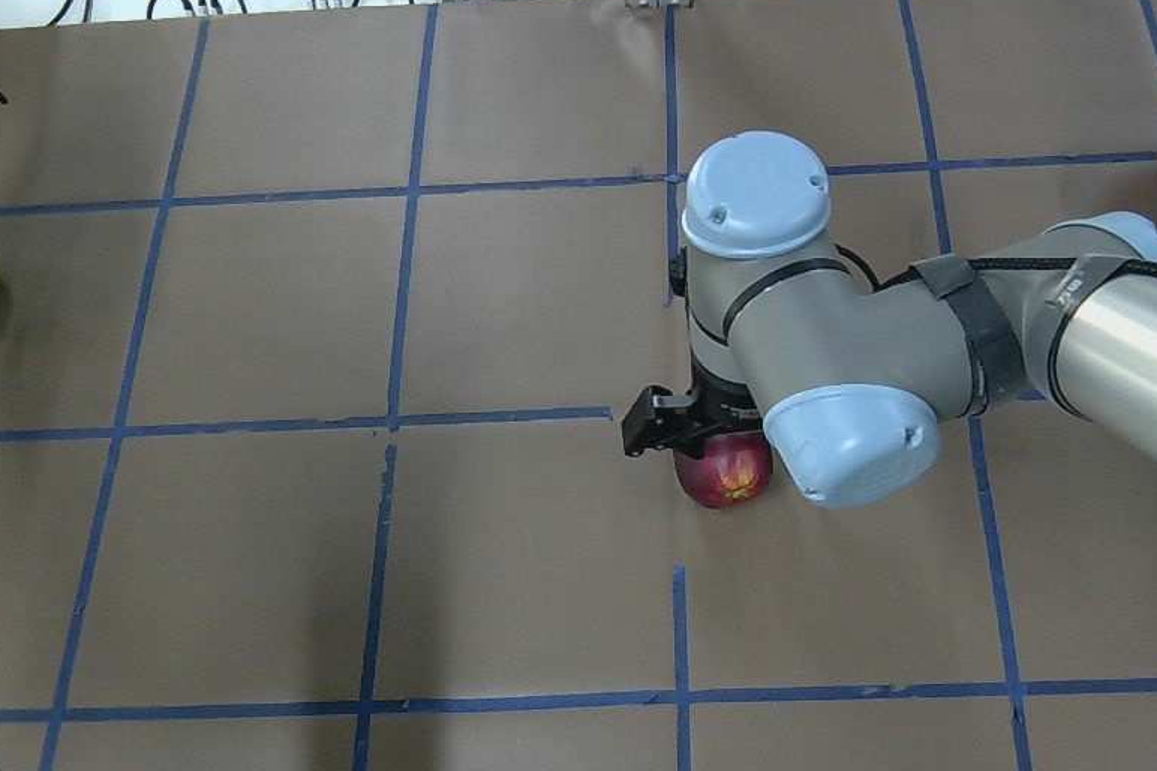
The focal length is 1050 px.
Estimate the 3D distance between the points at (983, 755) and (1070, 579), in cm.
15.3
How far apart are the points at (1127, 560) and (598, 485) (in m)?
0.42
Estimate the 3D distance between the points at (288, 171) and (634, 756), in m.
0.64
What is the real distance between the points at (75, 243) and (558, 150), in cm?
46.4
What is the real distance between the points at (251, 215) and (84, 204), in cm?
16.8
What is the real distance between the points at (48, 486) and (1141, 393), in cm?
85.1
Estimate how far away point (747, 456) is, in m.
0.79
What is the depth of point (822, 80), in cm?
102.4
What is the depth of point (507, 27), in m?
1.08
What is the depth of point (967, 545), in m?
0.82
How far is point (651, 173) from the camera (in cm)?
98.2
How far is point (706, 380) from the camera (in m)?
0.67
